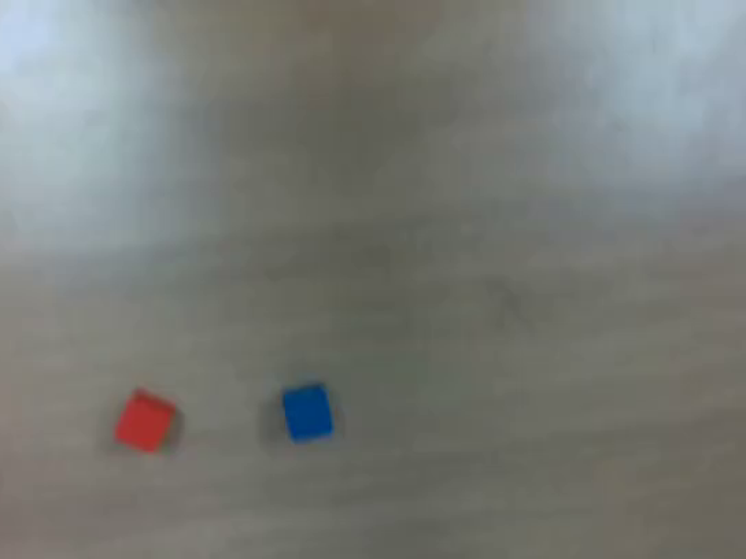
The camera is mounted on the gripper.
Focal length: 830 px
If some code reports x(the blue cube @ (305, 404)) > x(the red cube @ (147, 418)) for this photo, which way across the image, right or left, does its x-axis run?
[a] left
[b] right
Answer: [b]
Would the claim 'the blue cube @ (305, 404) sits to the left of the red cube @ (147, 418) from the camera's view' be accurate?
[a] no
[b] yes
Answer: [a]
